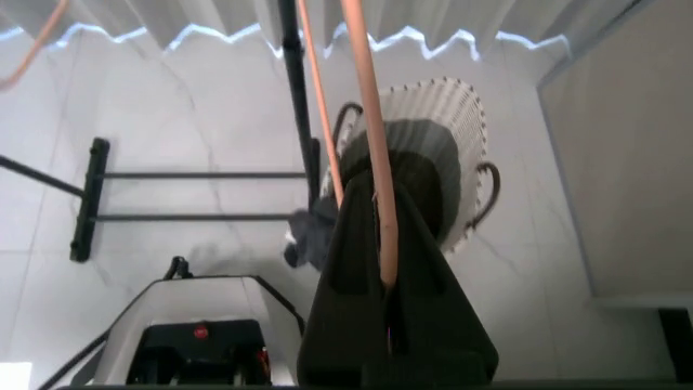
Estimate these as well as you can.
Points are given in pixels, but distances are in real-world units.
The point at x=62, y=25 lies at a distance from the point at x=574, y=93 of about 70.9 inches.
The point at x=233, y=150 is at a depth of 46.8 inches.
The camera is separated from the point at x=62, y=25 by 48.2 inches.
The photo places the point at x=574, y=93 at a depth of 45.9 inches.
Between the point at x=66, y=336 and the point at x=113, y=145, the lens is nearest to the point at x=66, y=336.
